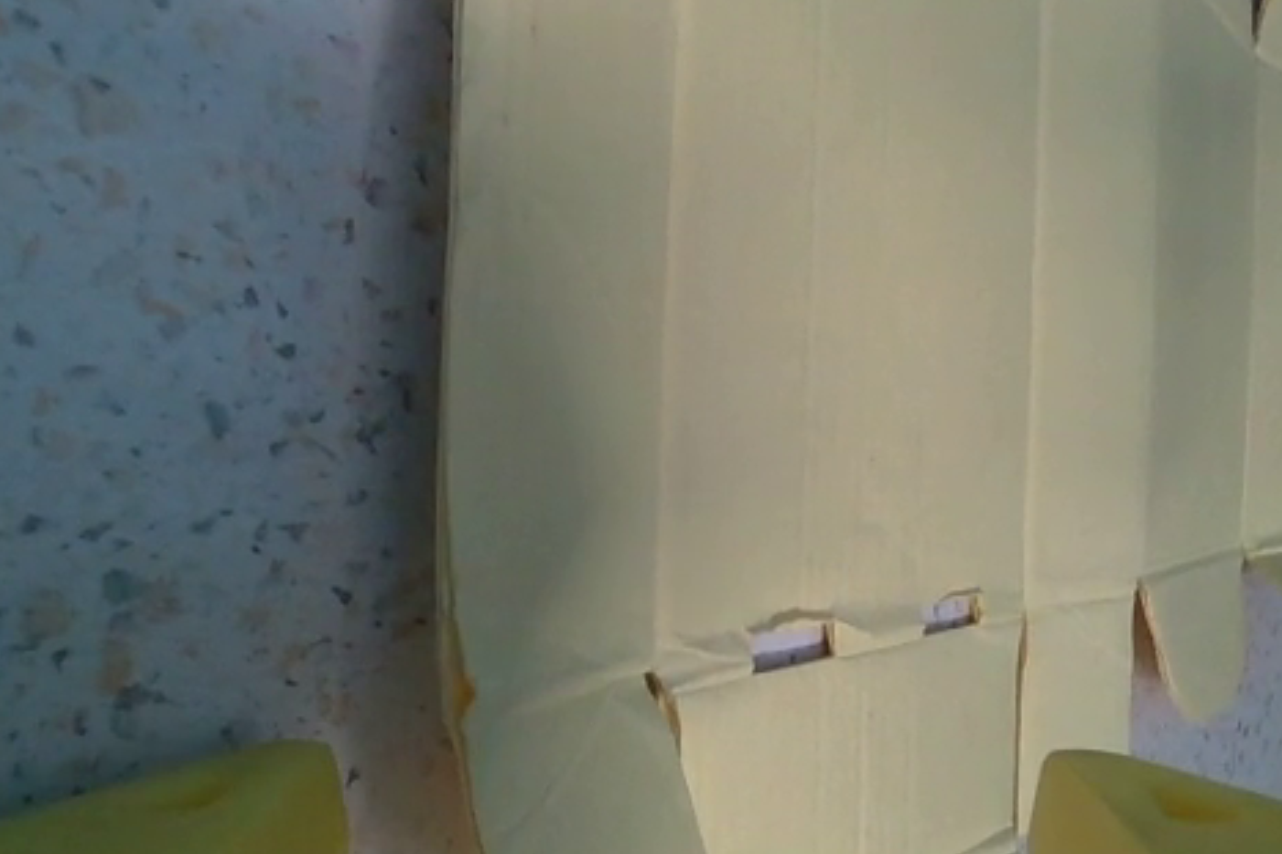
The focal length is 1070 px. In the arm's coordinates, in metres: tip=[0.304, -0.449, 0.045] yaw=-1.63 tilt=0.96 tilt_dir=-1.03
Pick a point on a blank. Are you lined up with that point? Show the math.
Blank: pixel (890, 245)
Where the gripper would land if it went straight down: (484, 736)
Offset right in the picture ≈ 0.080 m
Offset up in the picture ≈ 0.061 m
Picture right, in the arm's axes = (cos(yaw), sin(yaw)) = (cos(-1.63), sin(-1.63)) = (-0.059, -0.998)
Picture up, in the arm's axes = (-sin(yaw), cos(yaw)) = (0.998, -0.059)
Move = offset right · picture right + offset up · picture up = 0.080 · (-0.059, -0.998) + 0.061 · (0.998, -0.059) = (0.056, -0.083) m
Goal = tip + move = (0.304, -0.449) + (0.056, -0.083) = (0.360, -0.532) m
Length of the move = √(0.056² + (-0.083)²) = 0.100 m
Lined up (within 0.02 m)? 0.100 ≥ 0.02, so no
